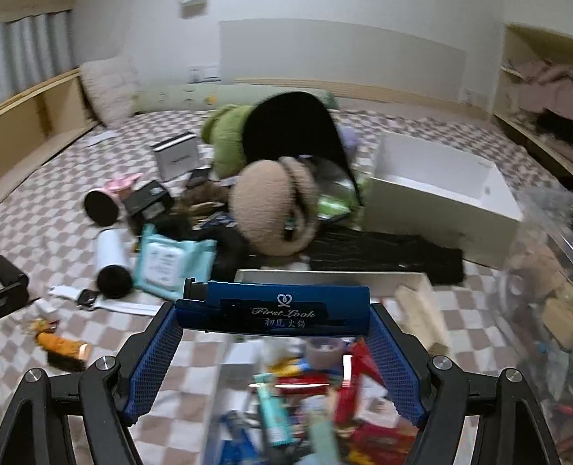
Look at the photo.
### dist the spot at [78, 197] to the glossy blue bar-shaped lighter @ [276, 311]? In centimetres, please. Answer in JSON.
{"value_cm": 76}

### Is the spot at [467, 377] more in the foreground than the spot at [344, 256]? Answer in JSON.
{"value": true}

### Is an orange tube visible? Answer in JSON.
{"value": true}

